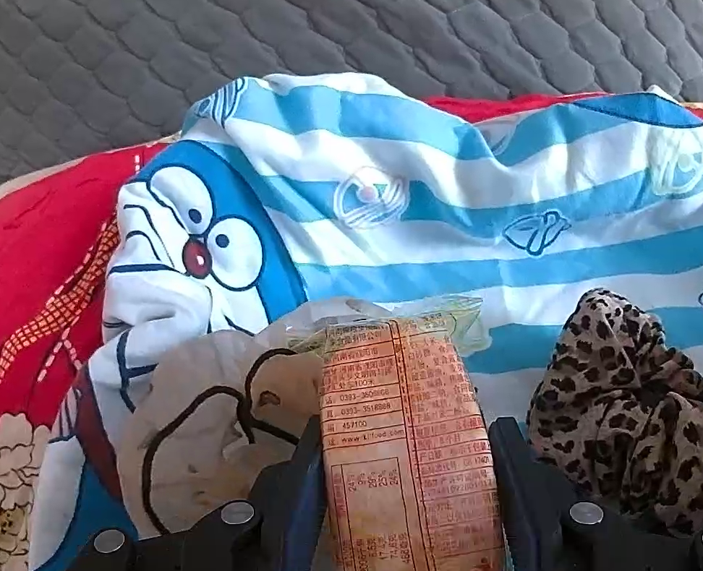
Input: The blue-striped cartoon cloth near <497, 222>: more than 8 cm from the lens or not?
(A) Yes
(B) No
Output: A
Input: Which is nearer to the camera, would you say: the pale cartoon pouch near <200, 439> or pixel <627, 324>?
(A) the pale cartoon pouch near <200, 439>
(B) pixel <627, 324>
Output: A
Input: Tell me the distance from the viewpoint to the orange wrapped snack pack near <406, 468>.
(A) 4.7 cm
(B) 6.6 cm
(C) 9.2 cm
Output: C
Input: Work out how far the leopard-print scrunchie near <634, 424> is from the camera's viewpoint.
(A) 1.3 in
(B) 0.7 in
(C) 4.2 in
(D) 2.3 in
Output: C
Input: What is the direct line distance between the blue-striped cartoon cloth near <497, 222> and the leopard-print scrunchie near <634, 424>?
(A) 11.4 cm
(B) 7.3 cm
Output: A
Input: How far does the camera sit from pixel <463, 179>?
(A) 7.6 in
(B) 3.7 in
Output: A
